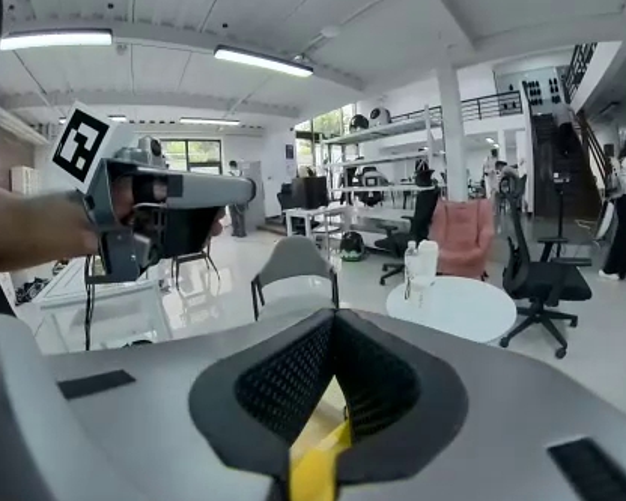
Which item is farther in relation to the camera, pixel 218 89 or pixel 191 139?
pixel 191 139

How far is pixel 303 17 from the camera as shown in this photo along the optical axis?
156.5 centimetres

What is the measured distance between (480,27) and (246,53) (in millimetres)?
2696

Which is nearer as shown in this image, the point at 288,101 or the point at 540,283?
the point at 540,283

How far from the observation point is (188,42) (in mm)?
1613

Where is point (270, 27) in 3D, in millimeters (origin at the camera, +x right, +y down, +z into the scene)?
(-531, -2328, 1718)

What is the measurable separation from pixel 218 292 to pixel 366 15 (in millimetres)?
3621

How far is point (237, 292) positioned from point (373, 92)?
3.701 meters

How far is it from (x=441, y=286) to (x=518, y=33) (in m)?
3.086

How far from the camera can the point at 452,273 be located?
79.05 inches

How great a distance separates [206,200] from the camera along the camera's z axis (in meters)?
0.190

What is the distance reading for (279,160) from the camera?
5.571m

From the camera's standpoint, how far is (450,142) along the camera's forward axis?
2.382m

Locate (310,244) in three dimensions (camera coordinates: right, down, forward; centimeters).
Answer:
(-1.6, -4.0, 157.6)

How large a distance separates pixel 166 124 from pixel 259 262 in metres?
4.070

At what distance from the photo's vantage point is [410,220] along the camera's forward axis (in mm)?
2527

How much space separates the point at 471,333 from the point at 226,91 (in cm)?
450.3

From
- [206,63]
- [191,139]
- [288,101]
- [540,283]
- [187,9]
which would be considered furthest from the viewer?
[191,139]

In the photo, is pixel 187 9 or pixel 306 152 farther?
pixel 306 152

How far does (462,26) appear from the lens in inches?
53.95

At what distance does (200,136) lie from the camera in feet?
15.962

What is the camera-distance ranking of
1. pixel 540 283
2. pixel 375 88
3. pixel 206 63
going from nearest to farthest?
pixel 540 283, pixel 206 63, pixel 375 88

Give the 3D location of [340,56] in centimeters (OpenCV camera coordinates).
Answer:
(33.7, -260.7, 237.8)
